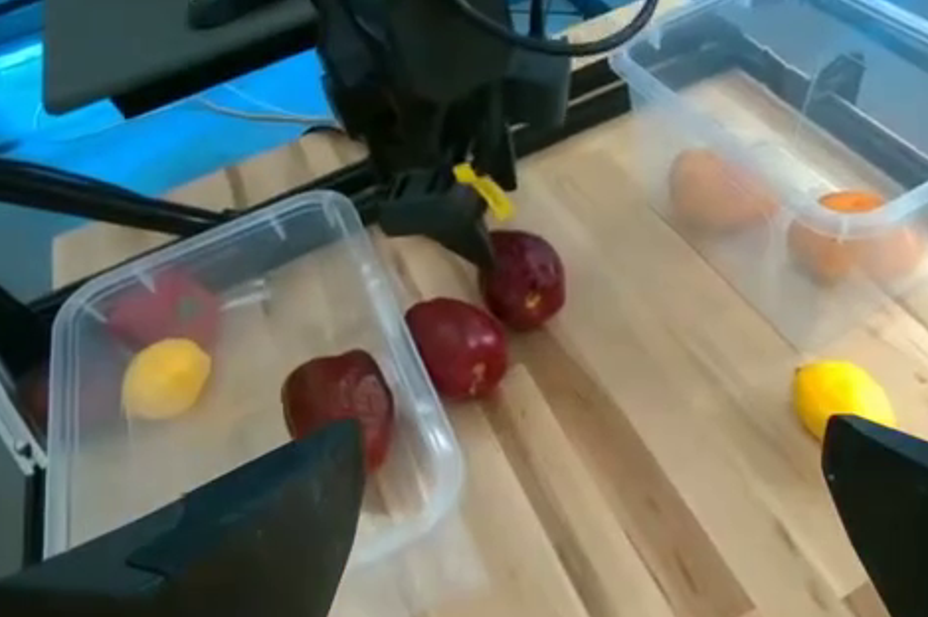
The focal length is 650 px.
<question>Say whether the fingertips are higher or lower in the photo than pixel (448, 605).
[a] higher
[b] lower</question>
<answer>a</answer>
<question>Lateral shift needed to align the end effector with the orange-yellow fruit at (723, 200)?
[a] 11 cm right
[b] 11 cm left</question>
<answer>a</answer>
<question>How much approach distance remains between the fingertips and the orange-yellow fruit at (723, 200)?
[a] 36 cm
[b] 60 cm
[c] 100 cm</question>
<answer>a</answer>
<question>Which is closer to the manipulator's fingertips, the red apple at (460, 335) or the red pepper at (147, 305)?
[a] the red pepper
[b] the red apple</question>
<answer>b</answer>
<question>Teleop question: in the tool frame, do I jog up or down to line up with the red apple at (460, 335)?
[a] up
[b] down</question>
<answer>b</answer>
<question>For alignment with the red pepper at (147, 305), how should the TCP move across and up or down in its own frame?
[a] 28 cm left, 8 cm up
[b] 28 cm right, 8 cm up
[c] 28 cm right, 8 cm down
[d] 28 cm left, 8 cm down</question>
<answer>d</answer>
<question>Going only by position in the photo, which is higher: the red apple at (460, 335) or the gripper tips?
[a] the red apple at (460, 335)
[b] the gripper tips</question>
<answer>a</answer>
